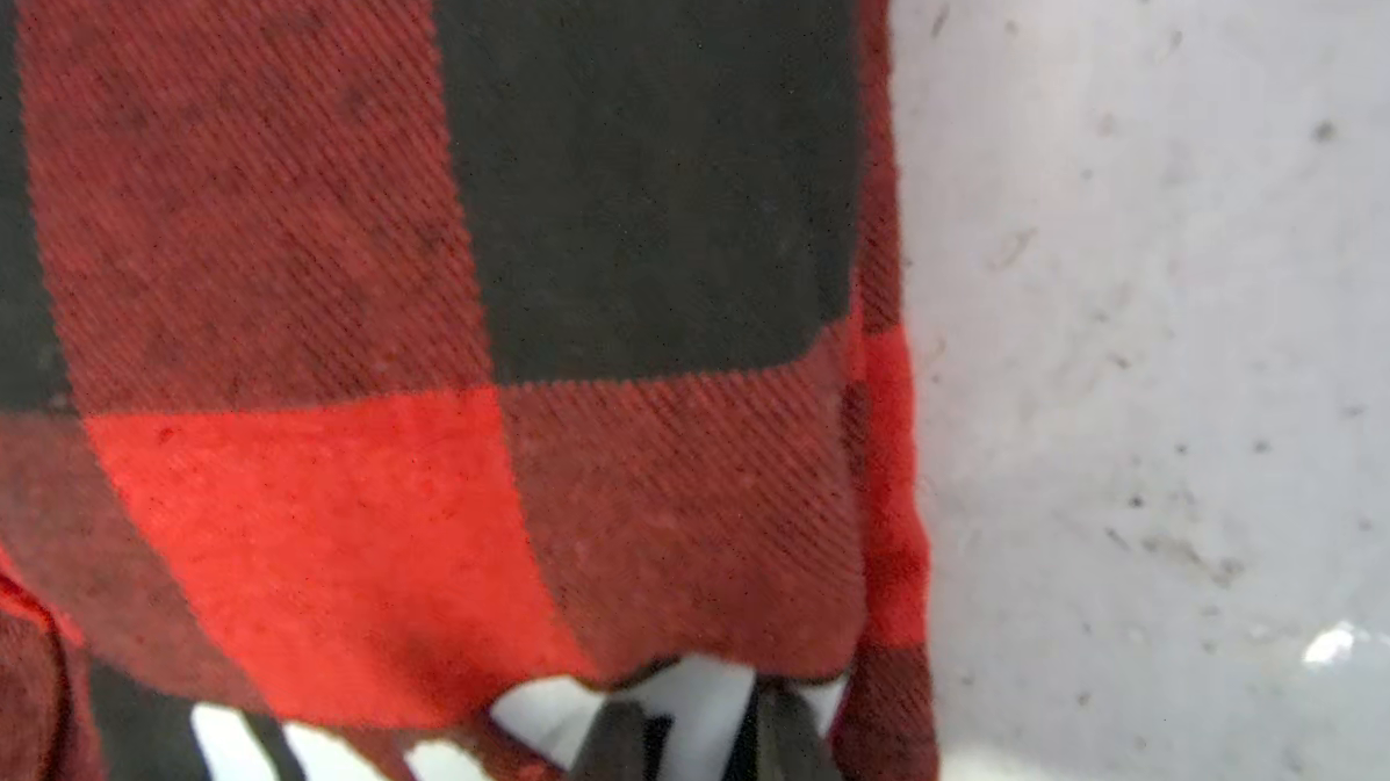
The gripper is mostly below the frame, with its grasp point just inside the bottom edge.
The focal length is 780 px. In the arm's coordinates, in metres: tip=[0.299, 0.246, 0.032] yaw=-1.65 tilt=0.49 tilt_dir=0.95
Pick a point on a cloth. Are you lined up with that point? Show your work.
Cloth: at (245, 205)
Going straight down, the gripper lands at: (684, 743)
Error right in the picture ≈ -0.037 m
Error up in the picture ≈ 0.061 m
Picture right, in the arm's axes = (cos(yaw), sin(yaw)) = (cos(-1.65), sin(-1.65)) = (-0.079, -0.997)
Picture up, in the arm's axes = (-sin(yaw), cos(yaw)) = (0.997, -0.079)
Move = error right * picture right + error up * picture up = -0.037 * (-0.079, -0.997) + 0.061 * (0.997, -0.079) = (0.064, 0.032) m
Goal = tip + move = (0.299, 0.246) + (0.064, 0.032) = (0.363, 0.278) m
Length of the move = sqrt(0.064^2 + 0.032^2) = 0.072 m
Lined up (within 0.02 m)? 0.072 >= 0.02, so no
